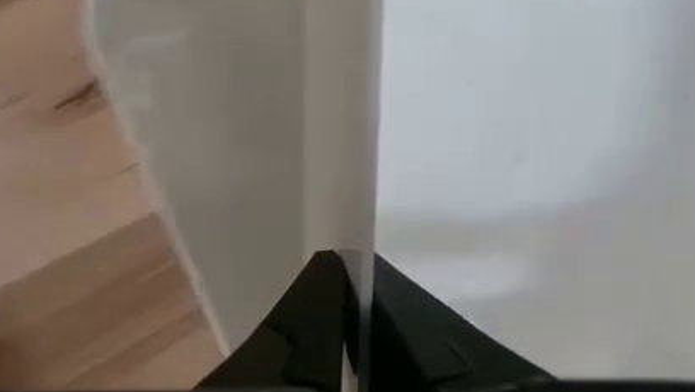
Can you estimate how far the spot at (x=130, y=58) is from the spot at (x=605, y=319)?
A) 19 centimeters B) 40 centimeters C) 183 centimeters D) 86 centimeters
A) 19 centimeters
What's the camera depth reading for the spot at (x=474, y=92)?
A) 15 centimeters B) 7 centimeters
A) 15 centimeters
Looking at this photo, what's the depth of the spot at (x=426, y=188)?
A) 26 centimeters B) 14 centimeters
B) 14 centimeters
